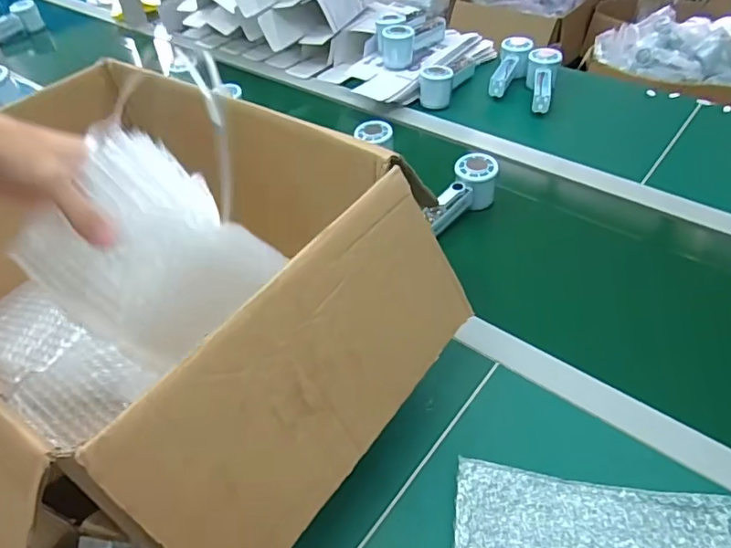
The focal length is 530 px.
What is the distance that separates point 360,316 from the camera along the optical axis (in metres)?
0.421

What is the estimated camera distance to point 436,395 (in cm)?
53.9

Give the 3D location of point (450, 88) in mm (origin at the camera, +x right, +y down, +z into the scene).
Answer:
(149, -324, 925)

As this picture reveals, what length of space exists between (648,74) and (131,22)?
5.011 ft

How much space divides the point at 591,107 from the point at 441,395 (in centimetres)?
63.5

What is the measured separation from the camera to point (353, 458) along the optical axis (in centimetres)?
42.0

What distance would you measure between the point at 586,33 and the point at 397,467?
2.239 meters

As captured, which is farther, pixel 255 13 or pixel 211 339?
pixel 255 13

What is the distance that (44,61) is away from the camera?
4.467 ft

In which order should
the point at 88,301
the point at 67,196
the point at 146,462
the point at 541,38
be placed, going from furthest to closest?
the point at 541,38 > the point at 88,301 > the point at 67,196 > the point at 146,462

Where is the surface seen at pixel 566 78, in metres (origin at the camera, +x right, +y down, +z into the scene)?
(0.356, -0.348, 0.944)

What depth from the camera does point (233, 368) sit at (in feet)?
1.144

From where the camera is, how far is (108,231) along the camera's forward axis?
38.9cm

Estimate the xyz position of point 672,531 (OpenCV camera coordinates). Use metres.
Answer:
(0.249, 0.209, 0.432)

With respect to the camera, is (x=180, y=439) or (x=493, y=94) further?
(x=493, y=94)

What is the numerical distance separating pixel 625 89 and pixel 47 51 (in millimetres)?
1364

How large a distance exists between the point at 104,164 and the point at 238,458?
0.229 m

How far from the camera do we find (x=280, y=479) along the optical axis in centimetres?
37.4

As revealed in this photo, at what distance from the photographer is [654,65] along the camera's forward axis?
168.5 centimetres

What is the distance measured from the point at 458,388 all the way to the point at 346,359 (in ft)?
0.581

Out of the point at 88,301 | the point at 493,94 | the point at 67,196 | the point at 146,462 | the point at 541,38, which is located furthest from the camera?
the point at 541,38

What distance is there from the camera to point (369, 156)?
475 mm

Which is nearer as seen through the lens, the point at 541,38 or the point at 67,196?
the point at 67,196
